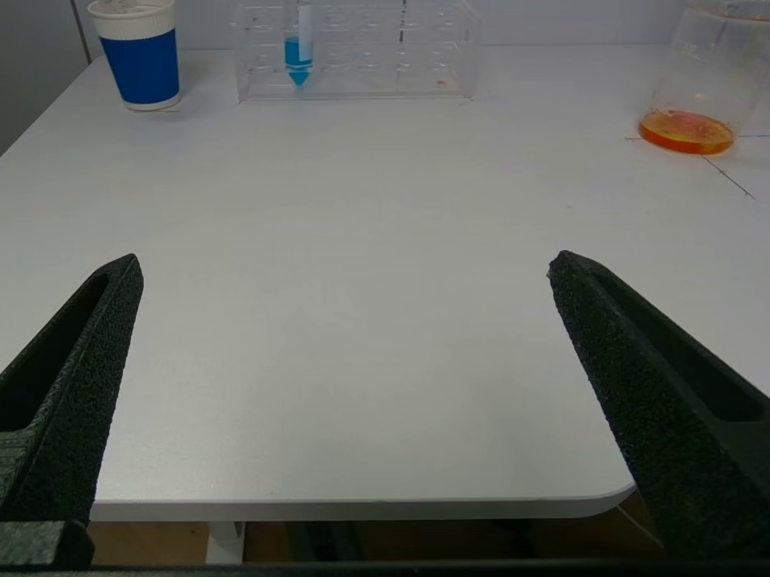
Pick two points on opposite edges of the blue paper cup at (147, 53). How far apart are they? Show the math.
Real span ≈ 6.6 cm
Edges: (105, 56), (177, 51)
Apparent span = sqrt((177 - 105)^2 + (56 - 51)^2) = 72 px
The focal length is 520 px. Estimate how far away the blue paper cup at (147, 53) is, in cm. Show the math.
Distance from the camera = focal length * real span / apparent span = 520 * 6.6 / 72 = 47.7 cm
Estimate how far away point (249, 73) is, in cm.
54.1
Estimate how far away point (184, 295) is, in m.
0.316
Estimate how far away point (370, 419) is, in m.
0.248
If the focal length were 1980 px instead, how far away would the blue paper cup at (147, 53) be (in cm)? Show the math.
Distance from the camera = focal length * real span / apparent span = 1980 * 6.6 / 72 = 181.5 cm
